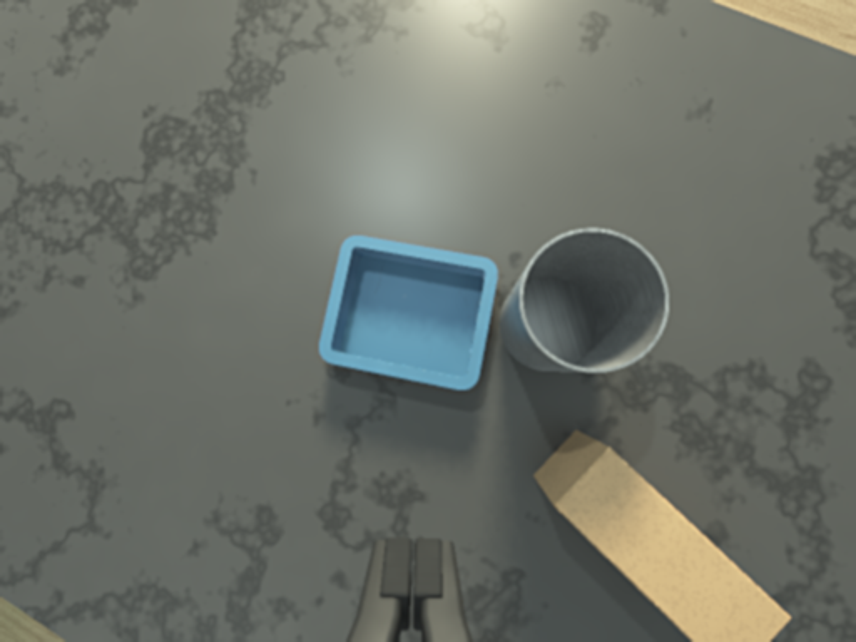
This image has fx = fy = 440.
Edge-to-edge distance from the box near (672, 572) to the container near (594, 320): 4 cm
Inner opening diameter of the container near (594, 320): 5 cm
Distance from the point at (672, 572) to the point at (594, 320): 13 cm
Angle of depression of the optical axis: 82°
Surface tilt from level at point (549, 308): 0°
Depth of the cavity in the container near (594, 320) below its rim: 9 cm
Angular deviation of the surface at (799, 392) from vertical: 90°
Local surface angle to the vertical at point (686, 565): 90°
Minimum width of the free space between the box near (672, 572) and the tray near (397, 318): 6 cm
